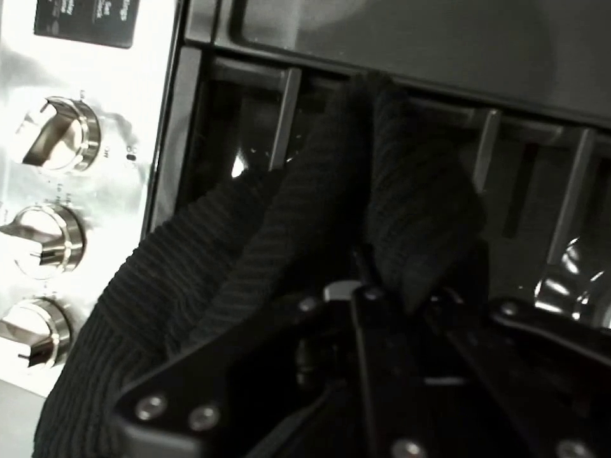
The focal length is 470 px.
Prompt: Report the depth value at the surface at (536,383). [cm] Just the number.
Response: 8.8

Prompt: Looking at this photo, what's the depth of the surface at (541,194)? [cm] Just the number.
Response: 32.1

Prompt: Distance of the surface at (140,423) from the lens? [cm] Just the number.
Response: 8.0

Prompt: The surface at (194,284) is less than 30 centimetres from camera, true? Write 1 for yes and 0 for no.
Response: 1

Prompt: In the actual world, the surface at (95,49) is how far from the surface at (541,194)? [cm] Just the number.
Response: 31.3

